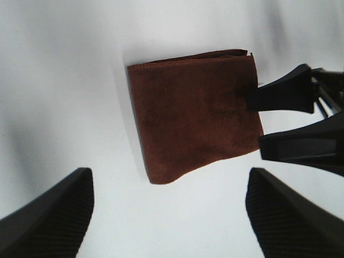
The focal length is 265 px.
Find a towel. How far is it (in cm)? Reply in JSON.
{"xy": [196, 113], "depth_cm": 30.2}
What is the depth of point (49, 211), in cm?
8.1
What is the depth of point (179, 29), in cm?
30.0
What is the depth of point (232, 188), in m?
0.354
